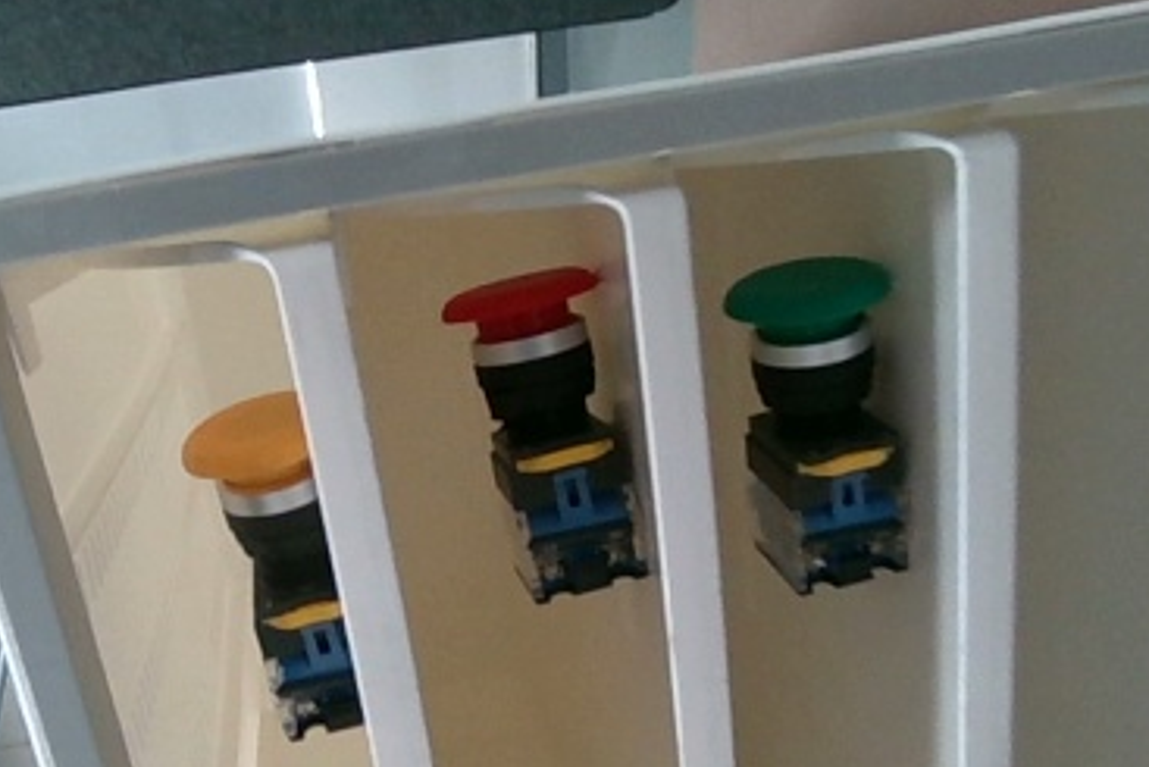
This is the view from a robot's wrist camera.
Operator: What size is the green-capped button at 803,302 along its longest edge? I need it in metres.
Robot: 0.036 m
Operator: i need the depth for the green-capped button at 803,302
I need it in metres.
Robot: 0.286 m
